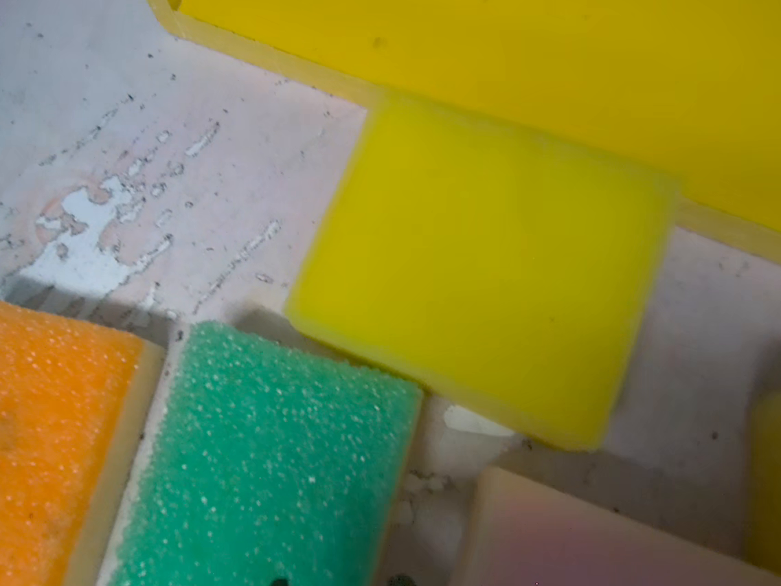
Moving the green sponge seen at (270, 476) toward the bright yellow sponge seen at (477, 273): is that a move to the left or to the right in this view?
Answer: right
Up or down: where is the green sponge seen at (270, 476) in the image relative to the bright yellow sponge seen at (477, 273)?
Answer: down
